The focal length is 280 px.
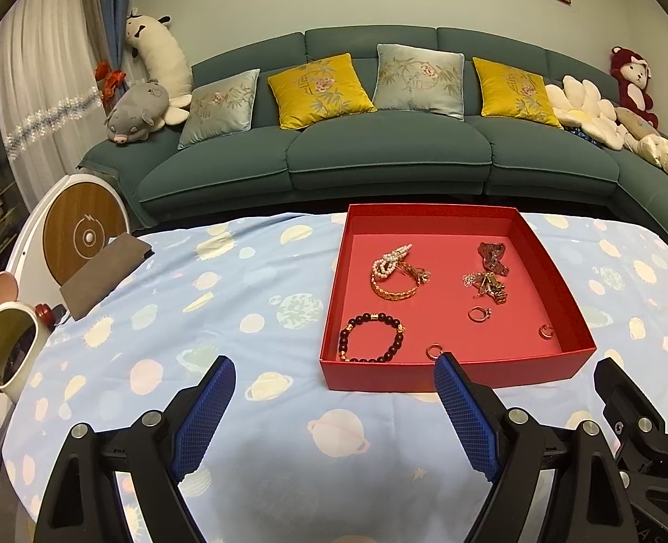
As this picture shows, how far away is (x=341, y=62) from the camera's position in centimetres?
110.5

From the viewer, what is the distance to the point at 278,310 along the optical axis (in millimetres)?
314

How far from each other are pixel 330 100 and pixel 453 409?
126.0 cm

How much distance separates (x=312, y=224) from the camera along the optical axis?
0.445 m

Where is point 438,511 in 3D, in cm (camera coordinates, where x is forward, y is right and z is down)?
(13.9, 7.4, 17.0)

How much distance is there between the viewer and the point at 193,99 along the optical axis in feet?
3.968

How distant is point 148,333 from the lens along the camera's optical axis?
0.306 m

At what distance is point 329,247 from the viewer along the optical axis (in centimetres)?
39.0

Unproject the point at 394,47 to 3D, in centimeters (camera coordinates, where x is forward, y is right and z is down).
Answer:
(104.0, 28.7, -107.7)

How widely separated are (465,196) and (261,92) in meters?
1.080

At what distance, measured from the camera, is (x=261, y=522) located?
145mm

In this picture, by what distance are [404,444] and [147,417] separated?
7.38 inches

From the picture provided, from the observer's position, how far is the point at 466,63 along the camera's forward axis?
3.427 feet

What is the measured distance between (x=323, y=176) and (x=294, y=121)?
0.397m

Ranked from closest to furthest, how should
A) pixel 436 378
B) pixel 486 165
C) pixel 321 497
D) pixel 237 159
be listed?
pixel 436 378, pixel 321 497, pixel 486 165, pixel 237 159

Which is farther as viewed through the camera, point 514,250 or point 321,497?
point 514,250

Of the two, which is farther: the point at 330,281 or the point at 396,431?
the point at 330,281

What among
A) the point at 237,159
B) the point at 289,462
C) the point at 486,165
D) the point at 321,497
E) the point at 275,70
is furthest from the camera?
the point at 275,70

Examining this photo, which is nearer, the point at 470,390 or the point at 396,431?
the point at 470,390

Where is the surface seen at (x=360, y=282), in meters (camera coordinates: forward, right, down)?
(0.330, 0.031, 0.012)

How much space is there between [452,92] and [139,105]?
1.396 m

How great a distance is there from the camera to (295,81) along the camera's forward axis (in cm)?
109.5

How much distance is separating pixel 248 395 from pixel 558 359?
10.70 inches
